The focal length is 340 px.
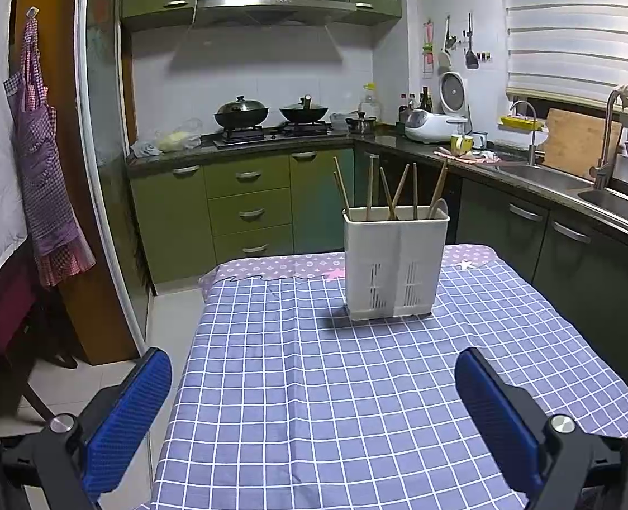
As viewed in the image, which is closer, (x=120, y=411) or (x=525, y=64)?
(x=120, y=411)

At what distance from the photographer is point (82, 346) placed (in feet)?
4.233

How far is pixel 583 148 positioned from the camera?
107.8 centimetres

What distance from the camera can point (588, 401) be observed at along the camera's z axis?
0.306m

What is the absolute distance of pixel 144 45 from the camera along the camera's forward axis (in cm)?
171.5

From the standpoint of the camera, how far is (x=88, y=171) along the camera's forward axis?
0.995 metres

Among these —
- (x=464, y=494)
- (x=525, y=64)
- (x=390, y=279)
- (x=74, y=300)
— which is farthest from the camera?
(x=525, y=64)

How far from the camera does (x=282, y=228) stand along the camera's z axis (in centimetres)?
202.6

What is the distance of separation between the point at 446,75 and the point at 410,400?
187.5 cm

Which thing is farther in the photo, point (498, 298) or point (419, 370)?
point (498, 298)

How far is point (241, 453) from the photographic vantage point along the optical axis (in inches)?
12.00

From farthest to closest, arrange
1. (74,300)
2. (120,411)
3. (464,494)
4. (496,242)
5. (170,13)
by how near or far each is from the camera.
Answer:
(170,13) → (74,300) → (496,242) → (464,494) → (120,411)

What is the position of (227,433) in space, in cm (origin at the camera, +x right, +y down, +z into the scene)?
(-9.4, 19.3, 32.7)

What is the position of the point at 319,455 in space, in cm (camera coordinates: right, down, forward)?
(0.6, 20.1, 30.4)

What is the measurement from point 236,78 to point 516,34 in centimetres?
174.3

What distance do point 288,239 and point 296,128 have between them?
69.0 centimetres

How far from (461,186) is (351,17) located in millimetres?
1569

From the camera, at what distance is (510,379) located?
1.213 ft

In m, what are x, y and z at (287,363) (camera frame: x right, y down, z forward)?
(-0.035, 0.141, 0.432)

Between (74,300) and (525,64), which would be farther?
(525,64)

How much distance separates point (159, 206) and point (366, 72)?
5.845 ft

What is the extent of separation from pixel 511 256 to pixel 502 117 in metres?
0.900

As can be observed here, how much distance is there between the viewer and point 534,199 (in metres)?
0.892
